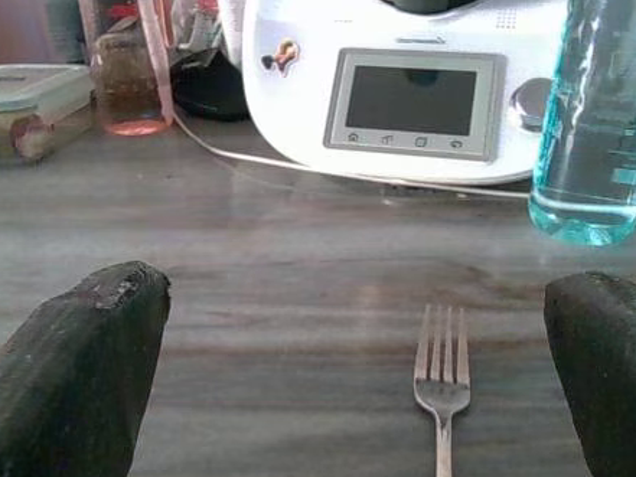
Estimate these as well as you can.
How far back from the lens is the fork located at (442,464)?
8 in
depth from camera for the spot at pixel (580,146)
13 in
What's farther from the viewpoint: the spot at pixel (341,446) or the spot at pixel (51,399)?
the spot at pixel (341,446)
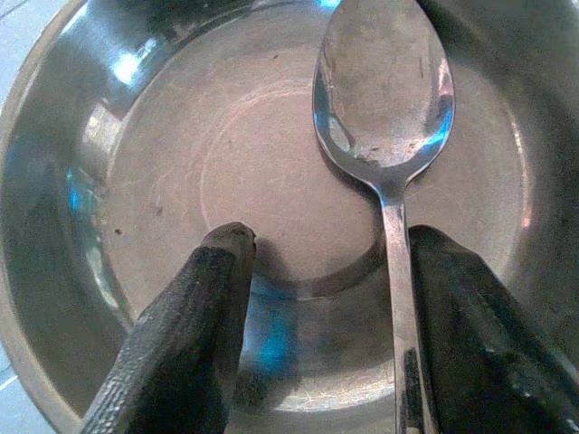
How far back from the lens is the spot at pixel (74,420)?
3 in
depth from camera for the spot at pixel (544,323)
4 in
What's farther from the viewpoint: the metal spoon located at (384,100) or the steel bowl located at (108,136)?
the steel bowl
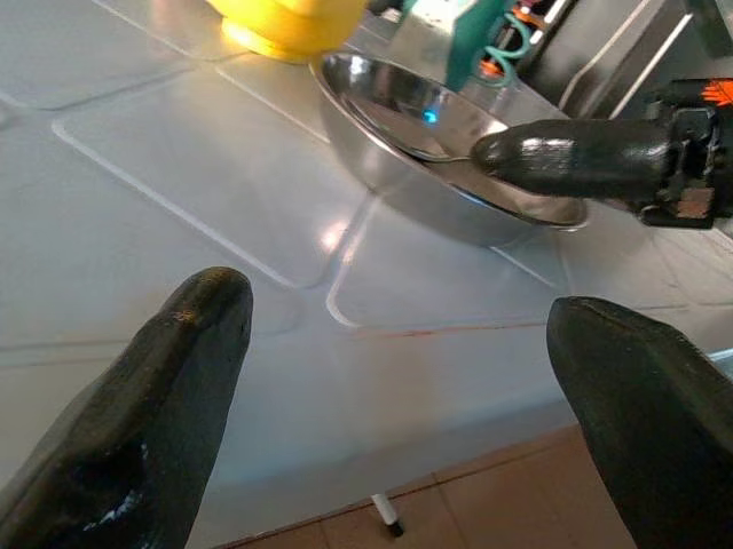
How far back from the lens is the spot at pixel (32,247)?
4 in
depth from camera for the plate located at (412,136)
11 in
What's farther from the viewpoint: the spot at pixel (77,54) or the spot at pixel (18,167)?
the spot at pixel (77,54)
